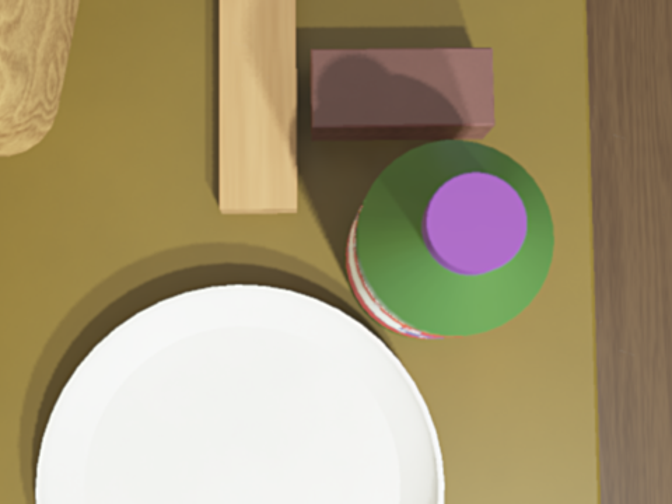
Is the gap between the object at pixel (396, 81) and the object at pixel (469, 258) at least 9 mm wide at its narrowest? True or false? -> true
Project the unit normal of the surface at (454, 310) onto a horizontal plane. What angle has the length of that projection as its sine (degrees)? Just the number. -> 54
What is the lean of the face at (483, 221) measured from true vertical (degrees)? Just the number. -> 90
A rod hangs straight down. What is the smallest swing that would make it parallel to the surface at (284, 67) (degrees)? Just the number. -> 90
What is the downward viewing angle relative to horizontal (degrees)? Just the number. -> 84
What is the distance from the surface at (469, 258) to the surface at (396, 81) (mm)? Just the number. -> 137
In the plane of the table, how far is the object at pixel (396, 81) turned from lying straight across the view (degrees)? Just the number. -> 1
